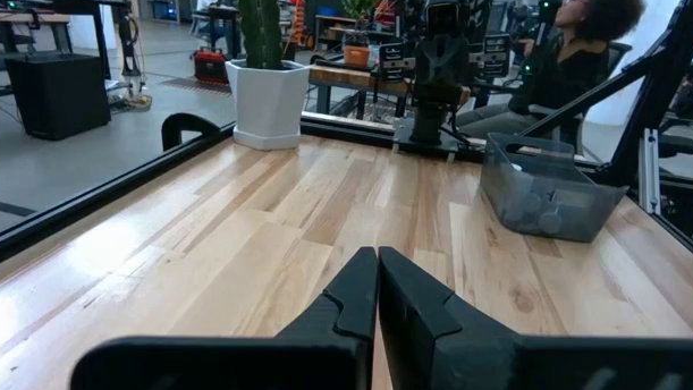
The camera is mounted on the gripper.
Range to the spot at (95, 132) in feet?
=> 10.3
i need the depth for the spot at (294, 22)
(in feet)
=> 16.2
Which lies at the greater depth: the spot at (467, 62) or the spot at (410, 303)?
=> spot at (467, 62)
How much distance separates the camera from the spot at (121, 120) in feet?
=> 11.4
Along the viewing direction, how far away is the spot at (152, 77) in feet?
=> 16.7
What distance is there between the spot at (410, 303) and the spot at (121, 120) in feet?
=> 13.4
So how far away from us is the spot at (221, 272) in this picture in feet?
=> 1.2
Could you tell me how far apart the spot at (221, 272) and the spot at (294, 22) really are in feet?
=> 17.0
